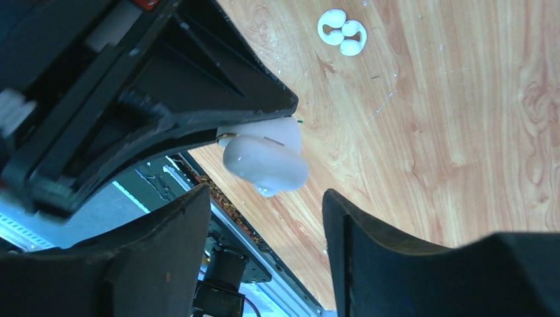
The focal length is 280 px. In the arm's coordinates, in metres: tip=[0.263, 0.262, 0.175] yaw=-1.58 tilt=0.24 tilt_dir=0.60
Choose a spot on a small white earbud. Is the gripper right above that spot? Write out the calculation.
Small white earbud: pixel (352, 28)
Going straight down, the gripper lands at: (266, 189)
Error right in the picture: about 0.047 m
Error up in the picture: about 0.044 m
Picture right, in the arm's axes = (cos(yaw), sin(yaw)) = (cos(-1.58), sin(-1.58)) = (-0.009, -1.000)
Picture up, in the arm's axes = (-sin(yaw), cos(yaw)) = (1.000, -0.009)
Move = error right * picture right + error up * picture up = 0.047 * (-0.009, -1.000) + 0.044 * (1.000, -0.009) = (0.044, -0.047) m
Goal = tip + move = (0.263, 0.262) + (0.044, -0.047) = (0.307, 0.215) m
Length of the move = sqrt(0.044^2 + (-0.047)^2) = 0.064 m
Lined up (within 0.02 m)? 0.064 >= 0.02, so no
